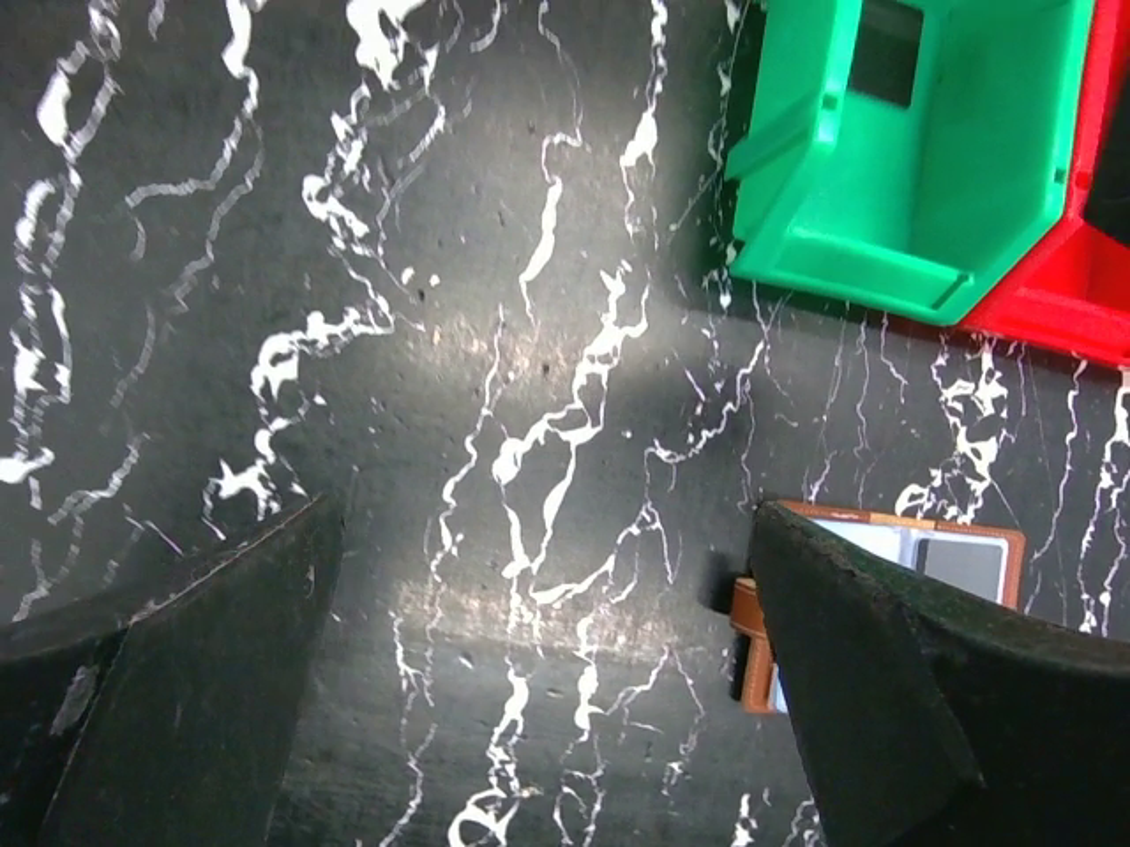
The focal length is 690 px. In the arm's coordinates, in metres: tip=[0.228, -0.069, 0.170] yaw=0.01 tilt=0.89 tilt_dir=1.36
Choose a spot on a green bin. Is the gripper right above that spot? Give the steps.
Green bin: at (919, 212)
Spot straight below the gripper: (455, 467)
Offset right in the picture ≈ 0.236 m
Offset up in the picture ≈ 0.128 m
Picture right, in the arm's axes = (cos(yaw), sin(yaw)) = (cos(0.01), sin(0.01)) = (1.000, 0.010)
Picture up, in the arm's axes = (-sin(yaw), cos(yaw)) = (-0.010, 1.000)
Move = offset right · picture right + offset up · picture up = 0.236 · (1.000, 0.010) + 0.128 · (-0.010, 1.000) = (0.235, 0.130) m
New position = tip + move = (0.228, -0.069) + (0.235, 0.130) = (0.463, 0.061) m
Distance to move = √(0.235² + 0.130²) = 0.269 m
Lined up (within 0.02 m)? 0.269 ≥ 0.02, so no
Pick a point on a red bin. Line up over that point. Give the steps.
Red bin: at (1077, 283)
Spot straight below the gripper: (455, 467)
Offset right in the picture ≈ 0.346 m
Offset up in the picture ≈ 0.099 m
Picture right, in the arm's axes = (cos(yaw), sin(yaw)) = (cos(0.01), sin(0.01)) = (1.000, 0.010)
Picture up, in the arm's axes = (-sin(yaw), cos(yaw)) = (-0.010, 1.000)
Move = offset right · picture right + offset up · picture up = 0.346 · (1.000, 0.010) + 0.099 · (-0.010, 1.000) = (0.345, 0.102) m
New position = tip + move = (0.228, -0.069) + (0.345, 0.102) = (0.573, 0.033) m
Distance to move = √(0.345² + 0.102²) = 0.360 m
Lined up before the move (within 0.02 m)? 0.360 ≥ 0.02, so no
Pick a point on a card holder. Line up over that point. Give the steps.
Card holder: at (963, 553)
Spot straight below the gripper: (455, 467)
Offset right in the picture ≈ 0.262 m
Offset up in the picture ≈ -0.048 m
Picture right, in the arm's axes = (cos(yaw), sin(yaw)) = (cos(0.01), sin(0.01)) = (1.000, 0.010)
Picture up, in the arm's axes = (-sin(yaw), cos(yaw)) = (-0.010, 1.000)
Move = offset right · picture right + offset up · picture up = 0.262 · (1.000, 0.010) + (-0.048) · (-0.010, 1.000) = (0.262, -0.045) m
New position = tip + move = (0.228, -0.069) + (0.262, -0.045) = (0.490, -0.114) m
Distance to move = √(0.262² + (-0.045)²) = 0.266 m
Lined up before the move (within 0.02 m)? 0.266 ≥ 0.02, so no
